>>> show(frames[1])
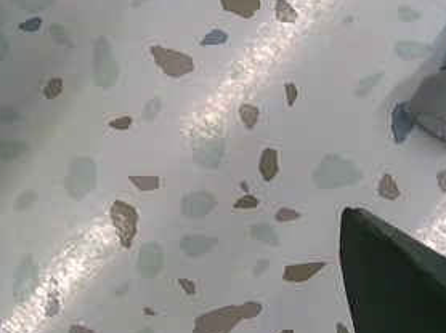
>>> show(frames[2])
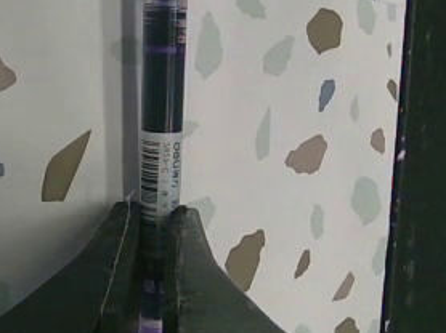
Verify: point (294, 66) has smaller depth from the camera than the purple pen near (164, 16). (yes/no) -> no
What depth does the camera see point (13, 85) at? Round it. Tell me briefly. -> That's 13 cm.
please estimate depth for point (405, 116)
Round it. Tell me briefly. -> That's 24 cm.
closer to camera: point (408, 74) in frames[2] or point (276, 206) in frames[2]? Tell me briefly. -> Point (276, 206) in frames[2] sits closer.
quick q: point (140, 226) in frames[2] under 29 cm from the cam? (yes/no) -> yes
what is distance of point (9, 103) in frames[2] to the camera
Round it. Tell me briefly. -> The camera is 13 cm from point (9, 103) in frames[2].
